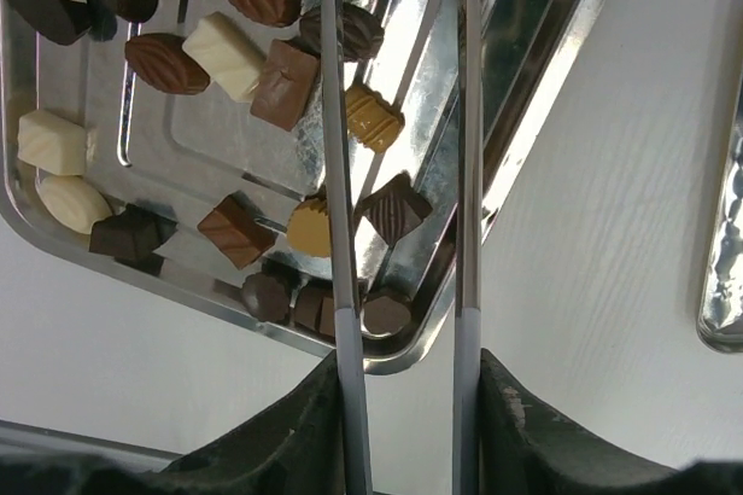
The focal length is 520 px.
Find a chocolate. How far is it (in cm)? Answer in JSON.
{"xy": [163, 65], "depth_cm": 23.4}
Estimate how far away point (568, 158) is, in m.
0.251
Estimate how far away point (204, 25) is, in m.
0.226
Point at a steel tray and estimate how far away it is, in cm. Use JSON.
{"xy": [185, 151], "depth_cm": 26.9}
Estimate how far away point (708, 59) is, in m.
0.223
